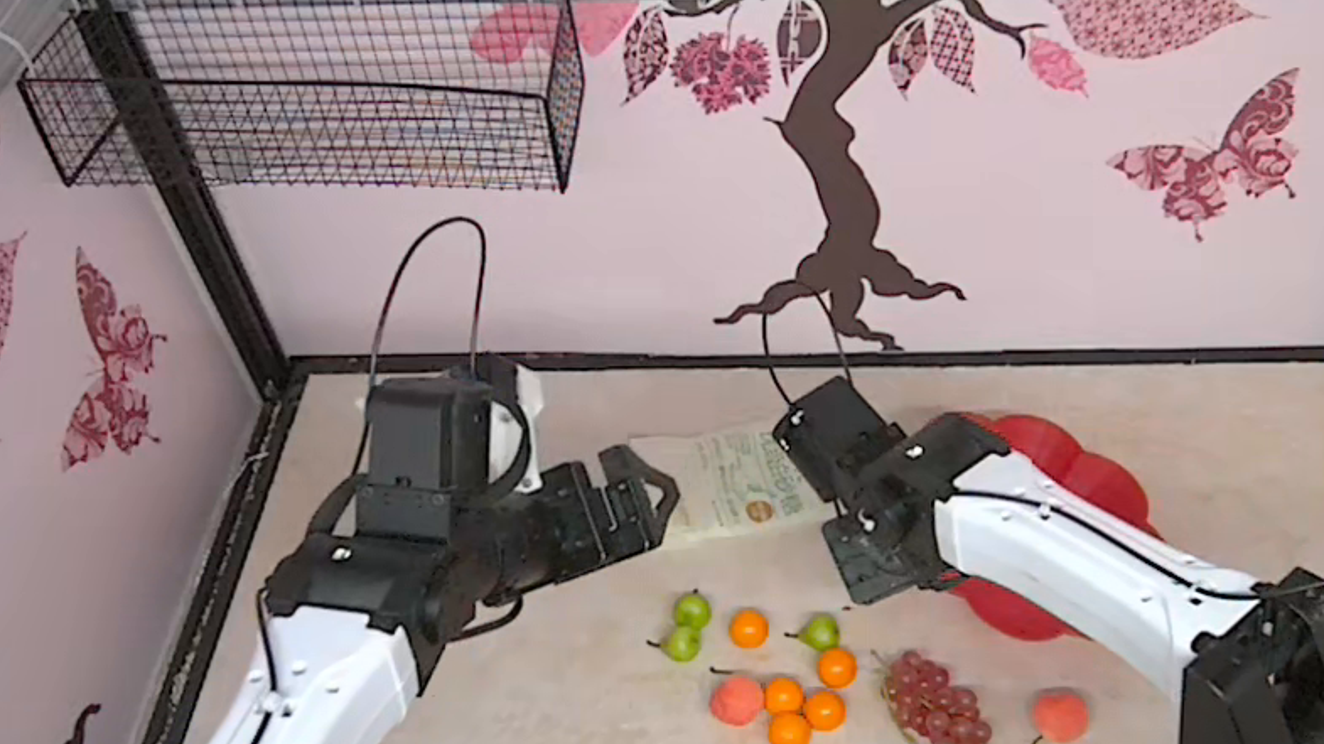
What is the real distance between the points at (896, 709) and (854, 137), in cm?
50.5
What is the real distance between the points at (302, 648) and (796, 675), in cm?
53.2
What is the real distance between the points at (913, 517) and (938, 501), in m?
0.026
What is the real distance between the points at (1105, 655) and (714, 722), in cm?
33.2
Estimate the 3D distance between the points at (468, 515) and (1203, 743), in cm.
39.9
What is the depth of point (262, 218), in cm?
129.3
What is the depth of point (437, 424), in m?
0.615
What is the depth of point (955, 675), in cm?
100.1
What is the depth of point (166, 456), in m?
1.076
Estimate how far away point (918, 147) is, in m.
1.109
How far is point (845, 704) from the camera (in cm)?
98.5
